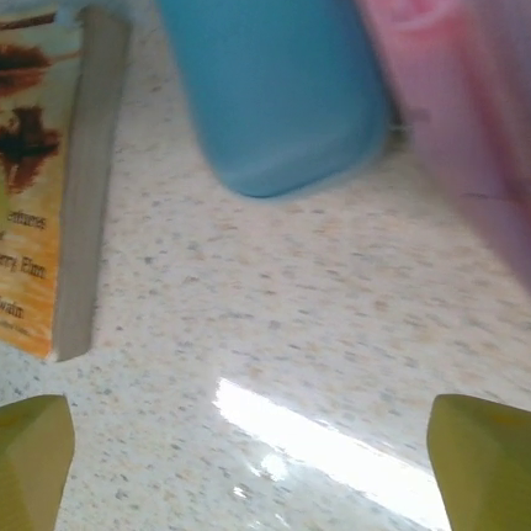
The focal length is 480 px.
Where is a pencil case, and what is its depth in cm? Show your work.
Position in the image: (265, 63)
Endpoints: (182, 76), (360, 19)
Size in pixels = sqrt((360 - 182)^2 + (76 - 19)^2) = 187 px
Physical size: about 7.0 cm
Distance from the camera = focal length * physical size / size in pixels = 480 * 7.0 / 187 = 18.0 cm
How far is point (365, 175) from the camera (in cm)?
19.7
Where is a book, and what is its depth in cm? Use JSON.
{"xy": [32, 186], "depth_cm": 24.5}
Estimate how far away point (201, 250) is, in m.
0.230
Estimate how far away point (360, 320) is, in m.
0.198
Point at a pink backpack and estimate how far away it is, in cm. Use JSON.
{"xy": [511, 125], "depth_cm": 12.8}
